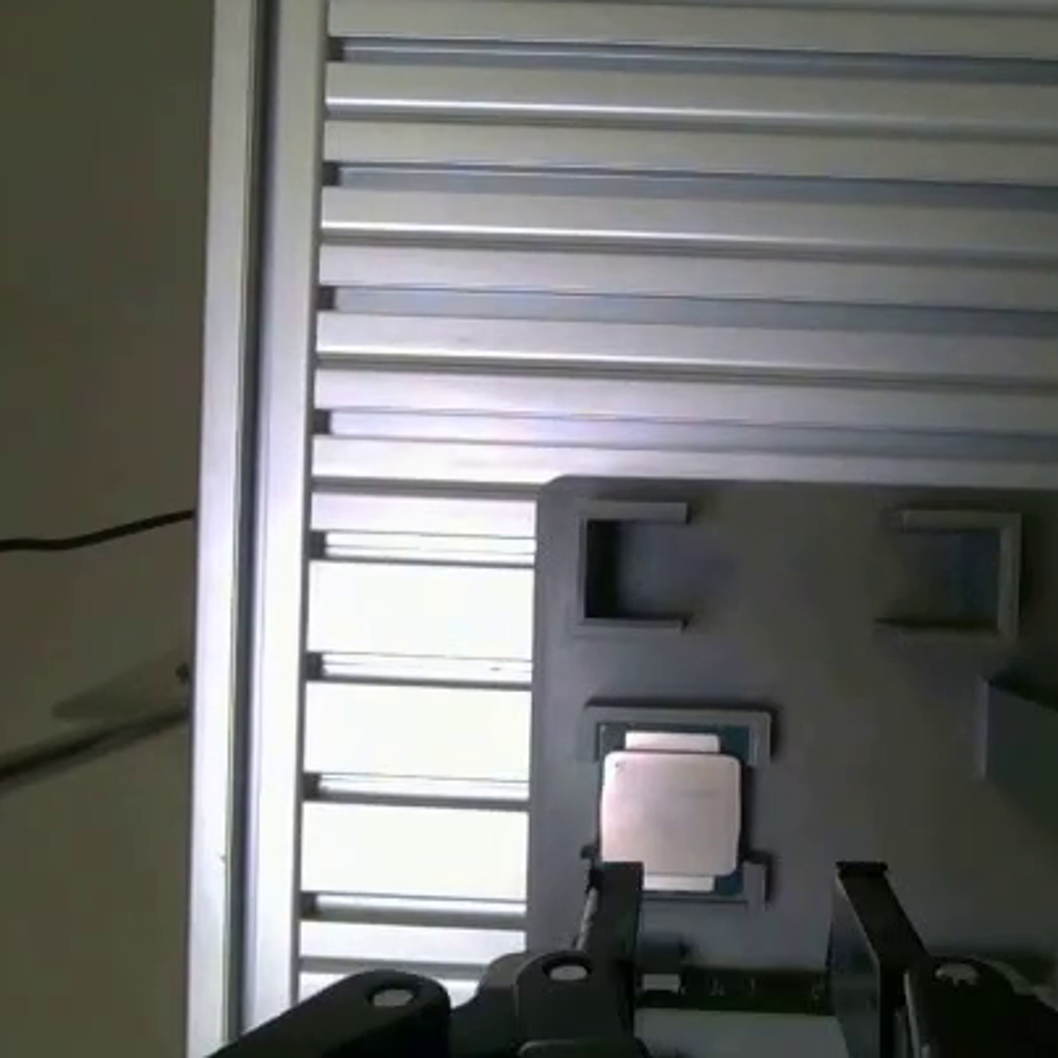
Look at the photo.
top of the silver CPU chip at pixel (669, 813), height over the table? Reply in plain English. It reaches 22 mm.
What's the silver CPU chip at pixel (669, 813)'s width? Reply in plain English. It's about 41 mm across.
